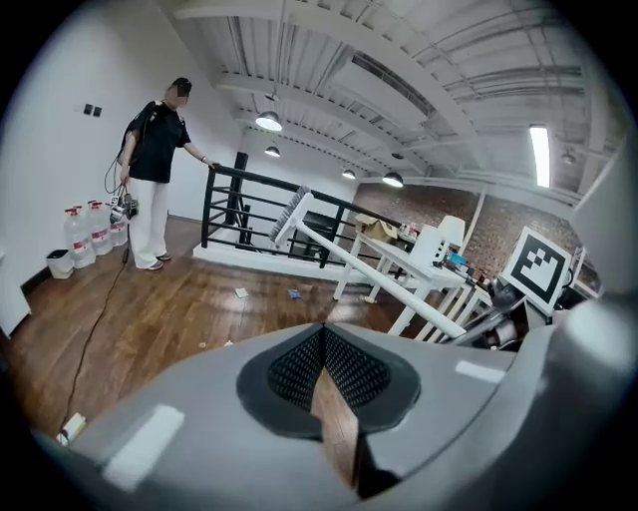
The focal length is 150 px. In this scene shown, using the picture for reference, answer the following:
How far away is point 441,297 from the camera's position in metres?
2.50

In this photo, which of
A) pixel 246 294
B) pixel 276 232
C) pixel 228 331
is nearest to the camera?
pixel 276 232

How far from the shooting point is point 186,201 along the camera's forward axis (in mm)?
2660

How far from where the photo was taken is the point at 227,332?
2.670 ft

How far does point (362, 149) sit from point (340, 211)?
420.2 cm

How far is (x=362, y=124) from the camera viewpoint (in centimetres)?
266.8

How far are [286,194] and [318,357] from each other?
20.137 feet

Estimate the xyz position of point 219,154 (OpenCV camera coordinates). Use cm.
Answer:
(-293.9, -288.5, 350.9)

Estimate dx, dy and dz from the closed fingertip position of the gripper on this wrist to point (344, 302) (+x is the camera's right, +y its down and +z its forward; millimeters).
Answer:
(261, 498, 1453)

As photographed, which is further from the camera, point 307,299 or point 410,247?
point 307,299

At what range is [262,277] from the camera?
4.971 feet

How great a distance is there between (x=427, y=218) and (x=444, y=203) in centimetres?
60.8

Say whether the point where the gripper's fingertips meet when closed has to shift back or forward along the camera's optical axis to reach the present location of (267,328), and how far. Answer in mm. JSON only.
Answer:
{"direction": "forward", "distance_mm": 856}

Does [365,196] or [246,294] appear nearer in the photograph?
[246,294]

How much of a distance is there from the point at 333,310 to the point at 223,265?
1231 millimetres

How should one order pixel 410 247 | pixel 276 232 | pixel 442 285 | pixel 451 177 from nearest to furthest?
1. pixel 276 232
2. pixel 442 285
3. pixel 410 247
4. pixel 451 177

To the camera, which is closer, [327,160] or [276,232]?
[276,232]

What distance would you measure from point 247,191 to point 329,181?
11.467ft

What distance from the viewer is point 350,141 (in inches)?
162.49

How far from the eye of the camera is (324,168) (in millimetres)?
6082

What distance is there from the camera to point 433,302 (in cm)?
220.4

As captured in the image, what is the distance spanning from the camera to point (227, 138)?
3561 mm

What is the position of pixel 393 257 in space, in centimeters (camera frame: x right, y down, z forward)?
(47.9, 4.0, 92.0)

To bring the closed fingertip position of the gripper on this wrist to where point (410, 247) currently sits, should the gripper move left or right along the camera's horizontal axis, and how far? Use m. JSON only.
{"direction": "right", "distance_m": 0.694}

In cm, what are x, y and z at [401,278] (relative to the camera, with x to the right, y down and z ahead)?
(145.5, 48.4, 247.0)

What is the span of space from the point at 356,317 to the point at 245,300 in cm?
102.0

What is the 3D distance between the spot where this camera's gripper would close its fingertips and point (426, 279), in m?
0.81
